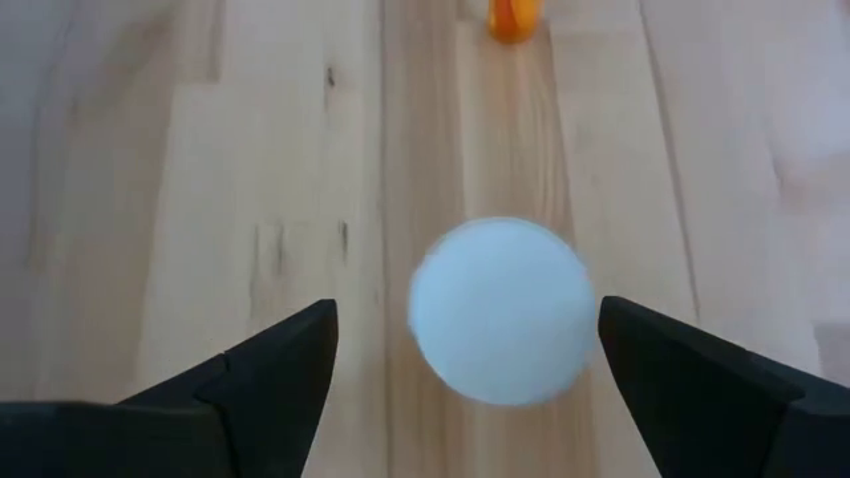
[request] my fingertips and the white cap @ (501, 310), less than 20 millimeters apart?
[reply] yes
